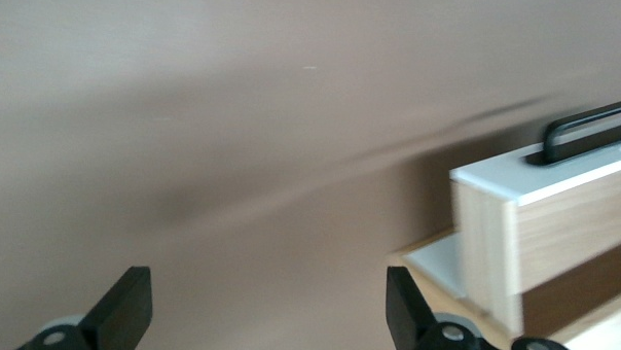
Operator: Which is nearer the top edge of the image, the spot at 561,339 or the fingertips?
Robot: The fingertips are nearer the top of the image than the spot at 561,339.
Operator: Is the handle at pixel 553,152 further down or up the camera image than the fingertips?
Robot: In the camera image, the handle at pixel 553,152 appears further up.
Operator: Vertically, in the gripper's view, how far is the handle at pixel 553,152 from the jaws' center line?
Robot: Nudge it 1.2 centimeters up.
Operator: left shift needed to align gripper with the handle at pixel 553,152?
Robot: no
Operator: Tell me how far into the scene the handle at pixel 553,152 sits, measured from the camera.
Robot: I'd say 40.3 centimeters.
